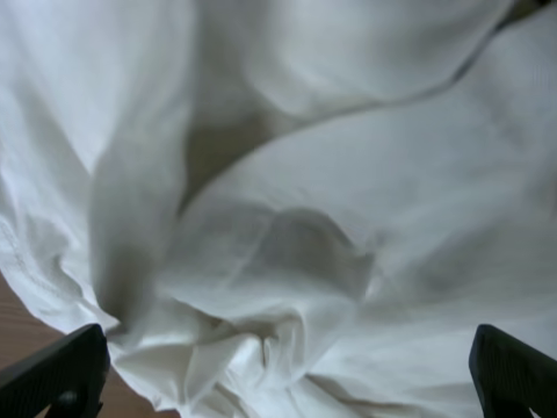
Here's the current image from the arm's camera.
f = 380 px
Q1. Work out how far left or right the cloth at x=442, y=207 is from the claw. I need it in millimeters.
A1. 51mm to the right

Q2. How far forward of the tool tip is the cloth at x=442, y=207, along the tool axis (millimeters)?
A2. 44mm

Q3. Up or down, and how much, to bring the fingers in line with the cloth at x=442, y=207 in the wrist camera picture (millimeters)?
A3. 17mm up

